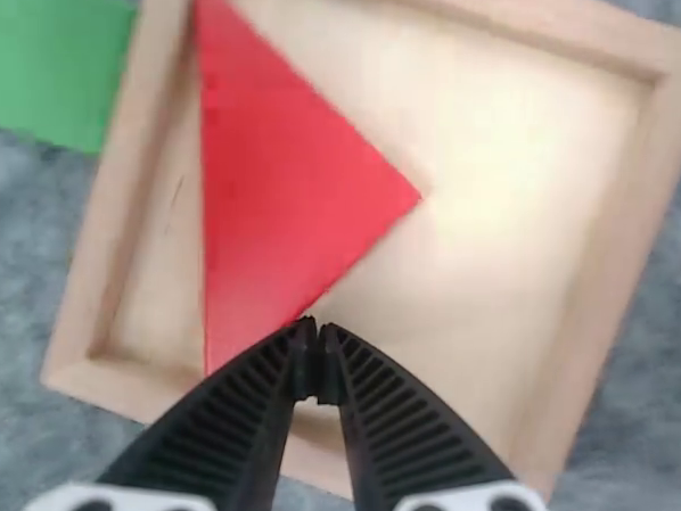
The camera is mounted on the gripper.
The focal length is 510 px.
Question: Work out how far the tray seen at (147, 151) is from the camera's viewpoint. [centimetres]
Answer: 11.9 centimetres

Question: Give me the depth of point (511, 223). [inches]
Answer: 4.6 inches

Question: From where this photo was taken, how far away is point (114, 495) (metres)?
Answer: 0.070 metres

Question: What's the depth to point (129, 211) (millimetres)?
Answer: 120 millimetres

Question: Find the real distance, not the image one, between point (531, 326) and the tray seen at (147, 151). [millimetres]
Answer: 97 millimetres

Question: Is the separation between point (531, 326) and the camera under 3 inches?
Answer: no

